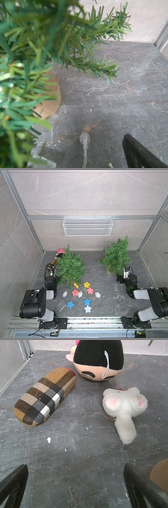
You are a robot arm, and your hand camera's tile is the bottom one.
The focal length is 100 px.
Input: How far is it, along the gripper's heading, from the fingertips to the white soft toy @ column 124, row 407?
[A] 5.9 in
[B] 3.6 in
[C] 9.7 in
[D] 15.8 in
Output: B
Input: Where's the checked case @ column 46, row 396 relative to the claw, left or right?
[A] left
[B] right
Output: A
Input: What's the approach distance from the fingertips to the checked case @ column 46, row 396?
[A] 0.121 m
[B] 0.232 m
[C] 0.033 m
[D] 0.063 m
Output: A
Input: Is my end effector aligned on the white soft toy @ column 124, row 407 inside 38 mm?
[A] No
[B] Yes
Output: A
